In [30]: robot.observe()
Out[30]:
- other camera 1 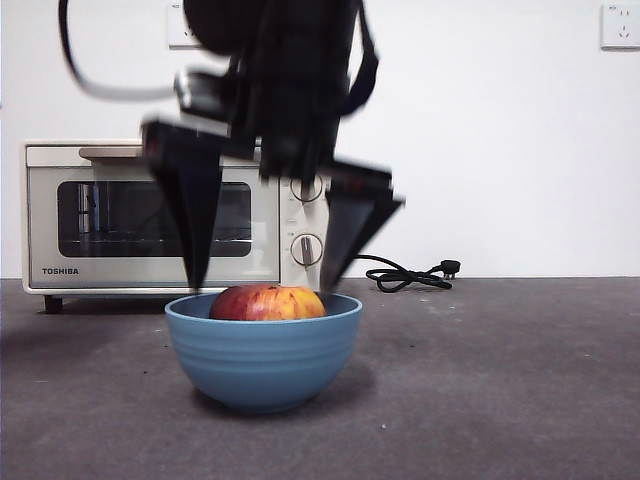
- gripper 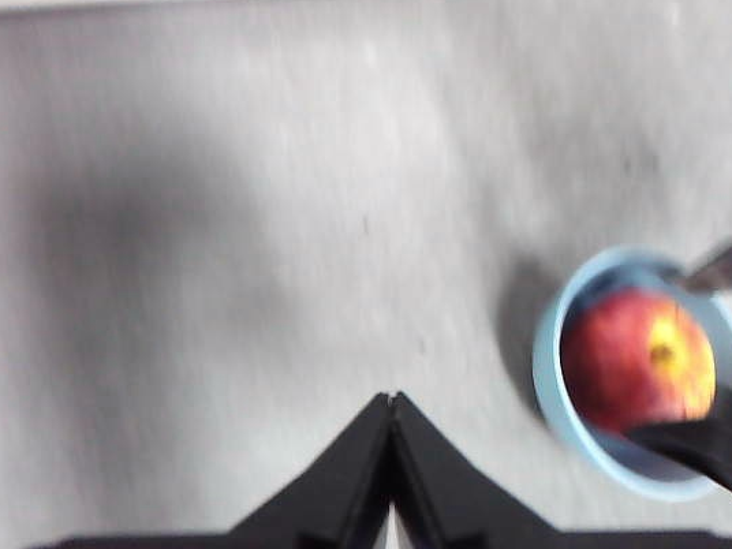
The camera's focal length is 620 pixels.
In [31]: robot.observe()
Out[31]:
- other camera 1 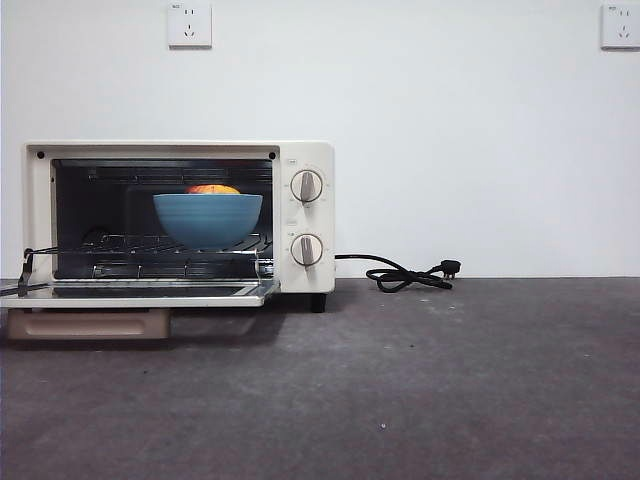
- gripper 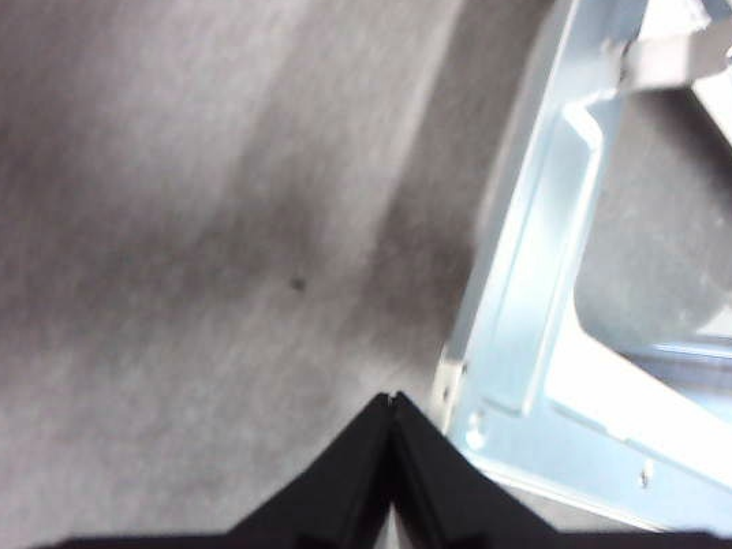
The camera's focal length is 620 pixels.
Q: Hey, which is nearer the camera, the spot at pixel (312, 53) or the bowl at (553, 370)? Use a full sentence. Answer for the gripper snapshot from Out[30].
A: In the depth comparison of the spot at pixel (312, 53) and the bowl at (553, 370), the closer one is the bowl at (553, 370).
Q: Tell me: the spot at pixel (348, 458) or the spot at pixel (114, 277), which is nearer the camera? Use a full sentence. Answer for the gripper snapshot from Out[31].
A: Looking at the spot at pixel (348, 458) and the spot at pixel (114, 277), the camera sits closer to the spot at pixel (348, 458).
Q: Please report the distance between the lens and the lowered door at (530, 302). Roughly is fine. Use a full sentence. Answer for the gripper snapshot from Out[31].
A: The depth of the lowered door at (530, 302) is 14 centimetres.
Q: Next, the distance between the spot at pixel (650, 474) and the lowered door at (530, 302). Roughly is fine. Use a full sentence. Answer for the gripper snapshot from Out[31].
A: The real-world distance between the spot at pixel (650, 474) and the lowered door at (530, 302) is approximately 8 centimetres.
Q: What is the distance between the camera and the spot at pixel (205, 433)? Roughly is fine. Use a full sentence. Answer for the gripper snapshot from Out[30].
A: The z-distance from the camera to the spot at pixel (205, 433) is 30 centimetres.
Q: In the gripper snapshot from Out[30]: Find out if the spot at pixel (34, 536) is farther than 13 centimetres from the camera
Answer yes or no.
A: yes
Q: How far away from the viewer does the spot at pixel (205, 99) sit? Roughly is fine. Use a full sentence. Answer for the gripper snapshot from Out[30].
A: Relative to the camera, the spot at pixel (205, 99) sits at a depth of 34 centimetres.
